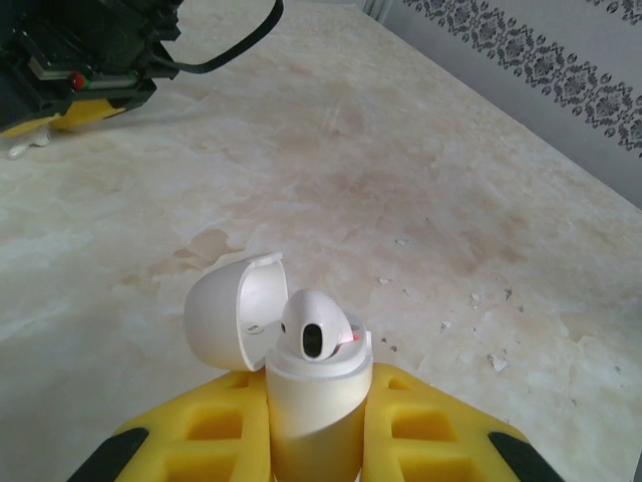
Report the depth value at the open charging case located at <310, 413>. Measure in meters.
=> 0.07 metres
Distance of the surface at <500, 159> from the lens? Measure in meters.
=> 0.51 metres
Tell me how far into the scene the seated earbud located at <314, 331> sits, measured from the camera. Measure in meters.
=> 0.07 metres
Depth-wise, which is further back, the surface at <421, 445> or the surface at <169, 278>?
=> the surface at <169, 278>
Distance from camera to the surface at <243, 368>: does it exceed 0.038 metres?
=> yes
